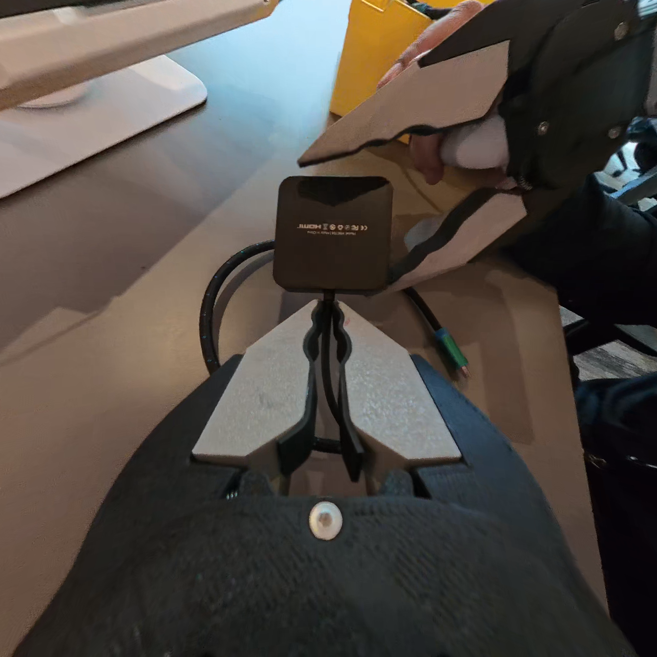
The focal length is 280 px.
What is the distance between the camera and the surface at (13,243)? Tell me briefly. Relative to the camera, the surface at (13,243) sits at a depth of 0.158 metres.
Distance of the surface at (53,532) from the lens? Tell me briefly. Looking through the camera, the surface at (53,532) is about 0.117 metres away.
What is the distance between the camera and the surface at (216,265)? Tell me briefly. From the viewpoint of this photo, the surface at (216,265) is 0.193 metres away.
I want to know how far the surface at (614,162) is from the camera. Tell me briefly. The estimated depth of the surface at (614,162) from the camera is 2.123 metres.
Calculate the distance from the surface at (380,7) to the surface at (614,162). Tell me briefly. A string stretched from the surface at (380,7) to the surface at (614,162) would measure 2.894 metres.
